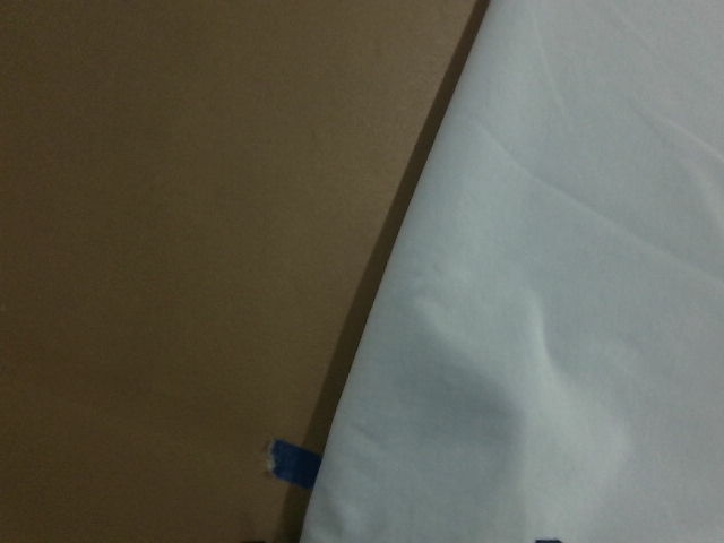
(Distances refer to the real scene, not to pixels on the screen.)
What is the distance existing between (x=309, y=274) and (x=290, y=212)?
0.065 feet

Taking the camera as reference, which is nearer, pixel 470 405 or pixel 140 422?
pixel 140 422

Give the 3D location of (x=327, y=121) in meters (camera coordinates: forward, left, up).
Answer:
(0.168, 0.011, 0.049)

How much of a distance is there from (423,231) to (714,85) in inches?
6.69

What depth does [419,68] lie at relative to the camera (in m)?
0.182

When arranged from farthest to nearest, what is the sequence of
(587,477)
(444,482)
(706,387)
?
(706,387) → (587,477) → (444,482)

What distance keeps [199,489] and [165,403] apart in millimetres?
26

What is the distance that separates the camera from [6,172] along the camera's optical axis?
5.30 inches

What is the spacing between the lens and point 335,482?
6.15 inches

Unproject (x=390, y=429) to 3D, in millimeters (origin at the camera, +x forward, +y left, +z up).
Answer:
(162, -9, -48)

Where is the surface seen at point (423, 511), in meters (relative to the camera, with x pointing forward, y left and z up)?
(0.163, -0.019, -0.074)

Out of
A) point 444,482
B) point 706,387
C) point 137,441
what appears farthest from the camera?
point 706,387

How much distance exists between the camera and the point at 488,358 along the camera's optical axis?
0.588ft

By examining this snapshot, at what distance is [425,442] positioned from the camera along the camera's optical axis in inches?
6.53

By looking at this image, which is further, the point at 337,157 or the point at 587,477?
the point at 587,477

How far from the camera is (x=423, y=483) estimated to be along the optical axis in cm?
16.4

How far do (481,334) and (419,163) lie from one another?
6.2cm

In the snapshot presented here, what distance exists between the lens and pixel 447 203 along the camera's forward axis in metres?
0.179

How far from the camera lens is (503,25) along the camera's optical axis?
0.196 meters

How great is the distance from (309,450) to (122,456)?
0.167ft

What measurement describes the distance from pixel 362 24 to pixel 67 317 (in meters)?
0.128

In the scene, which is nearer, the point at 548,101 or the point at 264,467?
the point at 264,467

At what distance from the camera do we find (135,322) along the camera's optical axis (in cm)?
14.2
